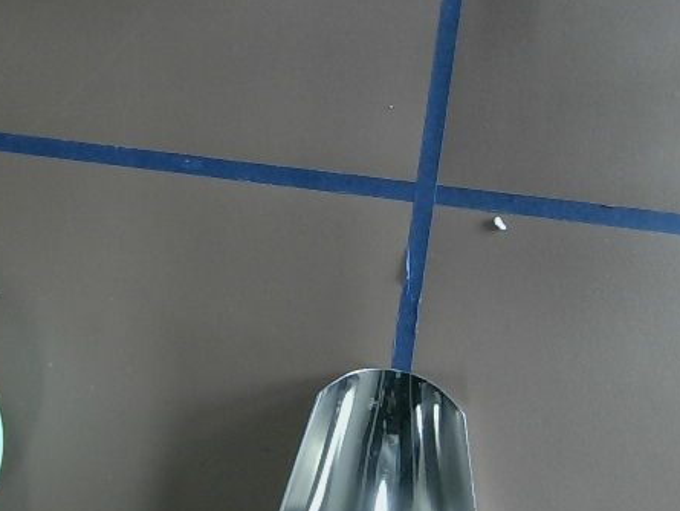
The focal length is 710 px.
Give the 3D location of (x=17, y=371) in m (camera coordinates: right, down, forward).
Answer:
(-0.169, 0.061, 0.372)

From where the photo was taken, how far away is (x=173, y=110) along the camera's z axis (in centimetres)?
37.0

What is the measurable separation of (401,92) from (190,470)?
0.22m

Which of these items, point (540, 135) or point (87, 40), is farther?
point (87, 40)

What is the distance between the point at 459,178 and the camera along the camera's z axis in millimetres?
354

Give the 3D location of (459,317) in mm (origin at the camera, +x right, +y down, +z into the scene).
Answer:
(59, 31, 350)

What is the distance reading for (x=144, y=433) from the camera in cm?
36.3

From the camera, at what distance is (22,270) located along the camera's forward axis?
37.4cm

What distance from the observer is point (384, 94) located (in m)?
0.36

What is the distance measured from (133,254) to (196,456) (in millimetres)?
109

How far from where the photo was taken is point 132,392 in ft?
1.20

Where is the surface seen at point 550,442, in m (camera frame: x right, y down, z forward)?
(0.103, 0.092, 0.342)

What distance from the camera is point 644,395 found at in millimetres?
339

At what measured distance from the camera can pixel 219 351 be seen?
36.1 centimetres

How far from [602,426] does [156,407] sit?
0.733ft

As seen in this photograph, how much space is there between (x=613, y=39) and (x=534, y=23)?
0.04 metres

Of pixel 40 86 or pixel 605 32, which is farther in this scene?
pixel 40 86

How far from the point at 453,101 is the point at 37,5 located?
0.741 feet

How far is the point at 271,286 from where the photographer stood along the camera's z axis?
0.36 m

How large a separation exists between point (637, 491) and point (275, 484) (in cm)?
17.7
